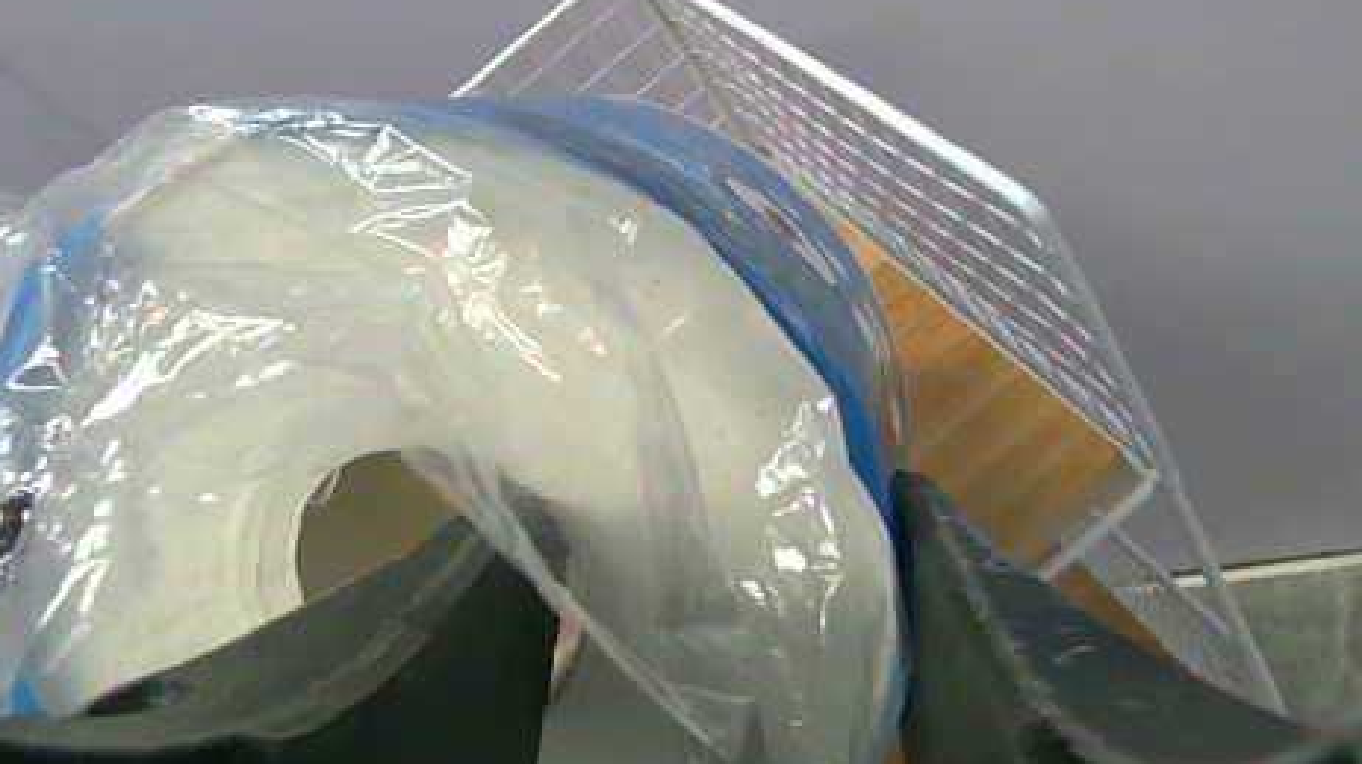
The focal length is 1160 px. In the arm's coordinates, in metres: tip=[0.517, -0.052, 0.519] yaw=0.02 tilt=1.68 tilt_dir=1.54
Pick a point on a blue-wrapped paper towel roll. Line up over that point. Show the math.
Blue-wrapped paper towel roll: at (564, 305)
Where the gripper would land: (728, 495)
Offset right in the picture ~ 0.001 m
Offset up in the picture ~ -0.003 m
Picture right, in the arm's axes = (cos(yaw), sin(yaw)) = (cos(0.02), sin(0.02)) = (1.000, 0.020)
Picture up, in the arm's axes = (-sin(yaw), cos(yaw)) = (-0.020, 1.000)
Move = offset right * picture right + offset up * picture up = 0.001 * (1.000, 0.020) + (-0.003) * (-0.020, 1.000) = (0.001, -0.003) m
New position = tip + move = (0.517, -0.052) + (0.001, -0.003) = (0.518, -0.055) m
Distance to move = sqrt(0.001**2 + (-0.003)**2) = 0.003 m
Lined up before the move (within 0.02 m)? 0.003 < 0.02, so yes
